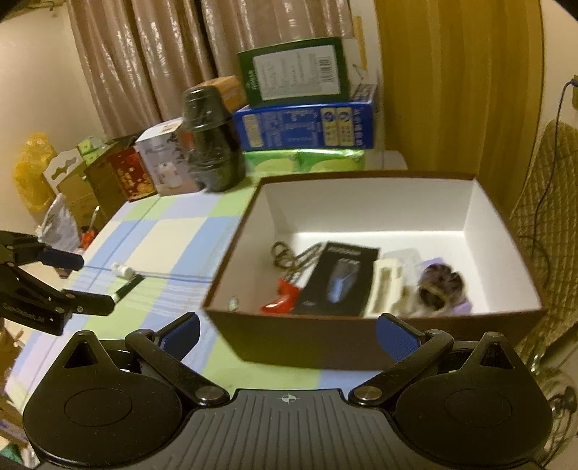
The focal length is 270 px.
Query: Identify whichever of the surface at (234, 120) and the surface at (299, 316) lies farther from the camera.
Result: The surface at (234, 120).
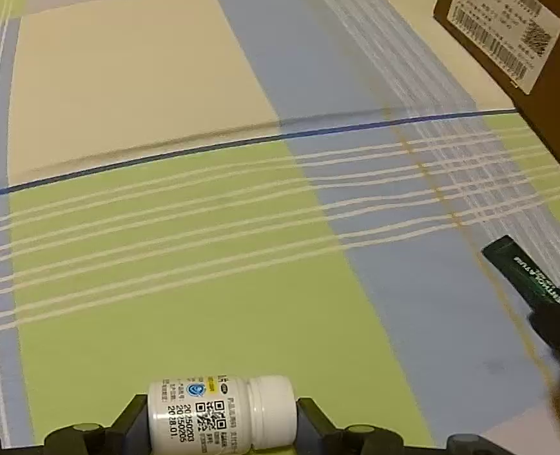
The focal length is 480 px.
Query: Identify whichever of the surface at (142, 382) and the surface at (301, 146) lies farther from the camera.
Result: The surface at (301, 146).
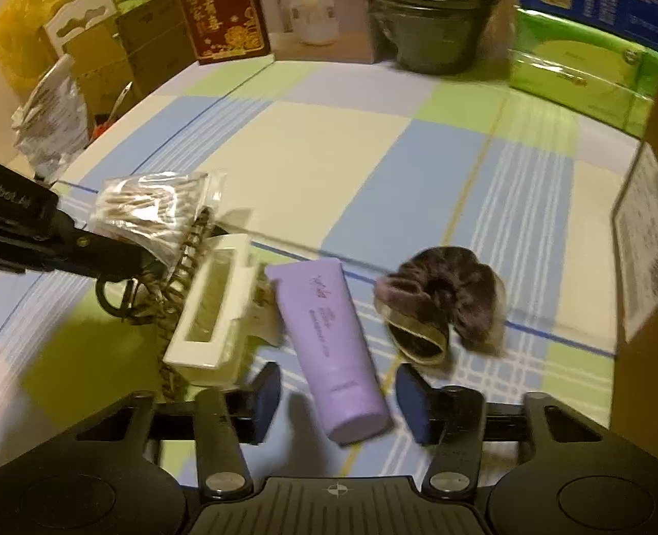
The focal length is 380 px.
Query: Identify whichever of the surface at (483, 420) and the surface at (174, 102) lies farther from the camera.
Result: The surface at (174, 102).
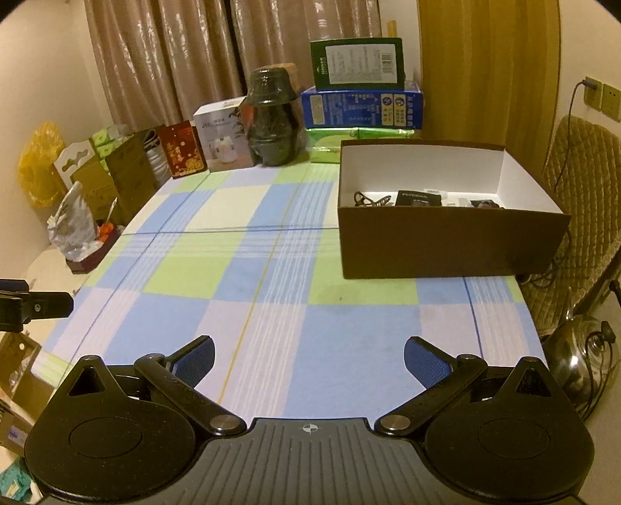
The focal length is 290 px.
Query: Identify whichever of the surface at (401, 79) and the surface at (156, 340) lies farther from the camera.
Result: The surface at (401, 79).
